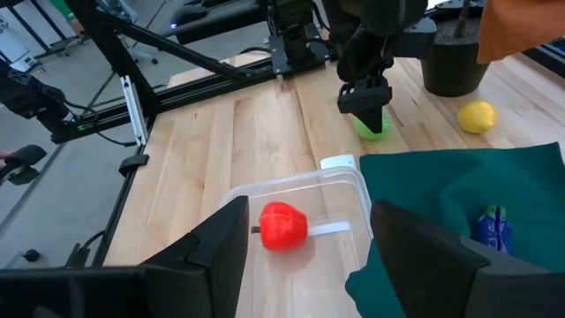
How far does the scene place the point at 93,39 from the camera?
0.547 m

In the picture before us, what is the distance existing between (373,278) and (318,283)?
132mm

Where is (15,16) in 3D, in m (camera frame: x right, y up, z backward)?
(-3.338, 1.842, -3.615)

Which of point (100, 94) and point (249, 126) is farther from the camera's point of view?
point (100, 94)

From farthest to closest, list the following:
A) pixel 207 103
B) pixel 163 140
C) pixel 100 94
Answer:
pixel 100 94 → pixel 207 103 → pixel 163 140

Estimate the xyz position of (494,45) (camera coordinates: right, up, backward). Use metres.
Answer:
(0.186, 0.101, -0.246)

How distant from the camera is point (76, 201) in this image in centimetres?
181.6

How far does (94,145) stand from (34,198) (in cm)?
53.2

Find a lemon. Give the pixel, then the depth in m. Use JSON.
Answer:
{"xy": [477, 116], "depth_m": 0.379}

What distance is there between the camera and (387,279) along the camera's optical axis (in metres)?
0.200

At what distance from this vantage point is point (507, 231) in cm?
27.7

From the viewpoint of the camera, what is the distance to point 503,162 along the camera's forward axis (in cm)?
35.0

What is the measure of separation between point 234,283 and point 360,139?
399mm

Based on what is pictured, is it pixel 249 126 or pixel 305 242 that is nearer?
pixel 305 242

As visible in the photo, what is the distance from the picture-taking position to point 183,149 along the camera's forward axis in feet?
1.831

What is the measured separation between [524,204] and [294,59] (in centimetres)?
48.0

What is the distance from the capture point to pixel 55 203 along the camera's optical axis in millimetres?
1865

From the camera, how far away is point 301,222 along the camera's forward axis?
33.3cm
